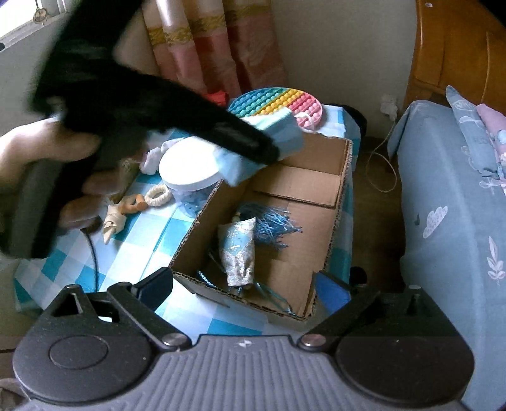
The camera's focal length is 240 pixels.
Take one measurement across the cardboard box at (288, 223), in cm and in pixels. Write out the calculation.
True span: about 15.0 cm
Edges: (209, 198), (332, 238)
Apparent span = sqrt((332 - 209)^2 + (238 - 198)^2) = 129 px
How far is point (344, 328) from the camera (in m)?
0.060
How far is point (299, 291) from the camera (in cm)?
23.4
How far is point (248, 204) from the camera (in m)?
0.307
